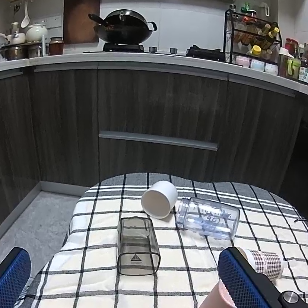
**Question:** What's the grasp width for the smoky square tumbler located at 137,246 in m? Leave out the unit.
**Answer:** 0.074

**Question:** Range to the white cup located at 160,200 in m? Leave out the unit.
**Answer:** 0.461

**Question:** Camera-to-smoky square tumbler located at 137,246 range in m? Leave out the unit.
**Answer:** 0.408

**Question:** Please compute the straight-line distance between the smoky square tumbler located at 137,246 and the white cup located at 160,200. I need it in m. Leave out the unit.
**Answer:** 0.109

